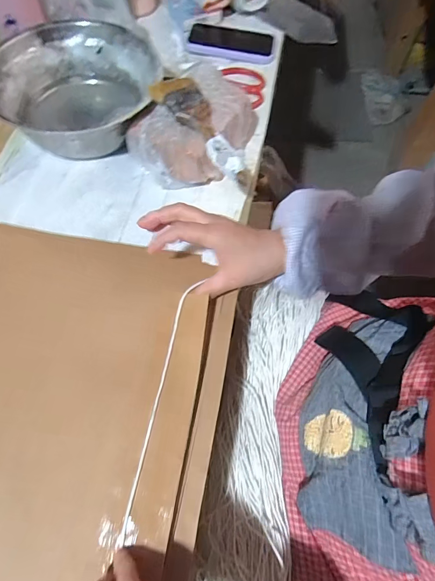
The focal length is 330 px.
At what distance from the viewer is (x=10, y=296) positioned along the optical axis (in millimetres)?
325

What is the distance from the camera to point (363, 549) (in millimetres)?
249

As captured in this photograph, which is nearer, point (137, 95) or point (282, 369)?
point (282, 369)

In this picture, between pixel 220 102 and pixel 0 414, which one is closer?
pixel 0 414

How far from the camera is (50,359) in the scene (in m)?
0.306

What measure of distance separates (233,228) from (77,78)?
0.407 meters

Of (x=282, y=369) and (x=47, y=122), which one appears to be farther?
(x=47, y=122)

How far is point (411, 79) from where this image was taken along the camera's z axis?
174.5cm

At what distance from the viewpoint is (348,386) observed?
0.312 m

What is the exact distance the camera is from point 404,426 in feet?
0.753

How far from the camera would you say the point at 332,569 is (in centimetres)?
32.1

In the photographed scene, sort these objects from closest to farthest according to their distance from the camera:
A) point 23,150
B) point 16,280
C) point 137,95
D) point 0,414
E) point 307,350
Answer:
point 0,414 < point 16,280 < point 307,350 < point 23,150 < point 137,95

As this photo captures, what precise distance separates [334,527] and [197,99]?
0.480 metres

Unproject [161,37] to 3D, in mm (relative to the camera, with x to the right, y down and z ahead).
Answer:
(-100, -436, 599)

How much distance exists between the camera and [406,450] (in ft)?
0.741

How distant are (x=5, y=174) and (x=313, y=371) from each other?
484 millimetres

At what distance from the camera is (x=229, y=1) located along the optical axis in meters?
0.631

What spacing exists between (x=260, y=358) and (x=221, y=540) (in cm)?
20.8

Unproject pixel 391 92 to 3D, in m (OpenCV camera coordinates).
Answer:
(0.849, -0.963, 1.743)

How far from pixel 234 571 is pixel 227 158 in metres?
0.451

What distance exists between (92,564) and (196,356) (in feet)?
0.613

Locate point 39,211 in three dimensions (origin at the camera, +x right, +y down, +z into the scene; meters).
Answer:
(-0.233, -0.101, 0.423)

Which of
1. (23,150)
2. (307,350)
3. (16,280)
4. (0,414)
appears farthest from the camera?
(23,150)
